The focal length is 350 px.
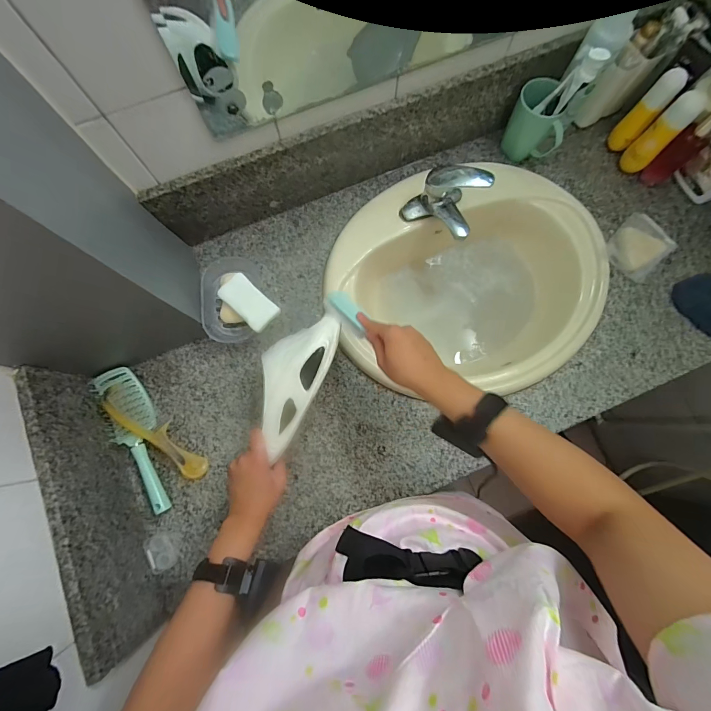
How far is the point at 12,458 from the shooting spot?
435mm

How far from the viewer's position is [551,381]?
0.615 m

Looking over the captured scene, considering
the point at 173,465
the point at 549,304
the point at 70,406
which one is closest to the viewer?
the point at 70,406

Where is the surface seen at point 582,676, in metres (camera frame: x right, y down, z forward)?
(0.134, 0.190, 0.206)

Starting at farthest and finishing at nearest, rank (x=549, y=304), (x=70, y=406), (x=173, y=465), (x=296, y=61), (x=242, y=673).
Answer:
(x=296, y=61) → (x=549, y=304) → (x=173, y=465) → (x=70, y=406) → (x=242, y=673)

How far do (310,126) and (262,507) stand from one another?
57.4 centimetres

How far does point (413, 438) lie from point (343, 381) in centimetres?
15.6

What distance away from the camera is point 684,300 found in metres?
0.621

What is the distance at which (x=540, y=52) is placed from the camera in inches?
22.75

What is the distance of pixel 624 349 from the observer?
61.8cm

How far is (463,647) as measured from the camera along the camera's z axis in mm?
224

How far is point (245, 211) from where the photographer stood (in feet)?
2.118

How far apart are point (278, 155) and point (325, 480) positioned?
53.5 cm

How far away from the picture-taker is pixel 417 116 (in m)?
0.597

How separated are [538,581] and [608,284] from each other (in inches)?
22.98

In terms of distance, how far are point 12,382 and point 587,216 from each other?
967 millimetres

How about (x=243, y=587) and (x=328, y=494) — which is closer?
(x=243, y=587)

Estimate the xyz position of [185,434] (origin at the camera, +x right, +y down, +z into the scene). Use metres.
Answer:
(-0.294, 0.136, 0.603)

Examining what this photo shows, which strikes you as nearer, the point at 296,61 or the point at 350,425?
the point at 350,425

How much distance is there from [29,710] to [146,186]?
1.964 feet

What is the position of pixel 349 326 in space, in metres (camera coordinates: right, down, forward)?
(-0.009, -0.044, 0.536)

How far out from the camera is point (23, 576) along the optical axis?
38.3cm

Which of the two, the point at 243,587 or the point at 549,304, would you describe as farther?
the point at 549,304
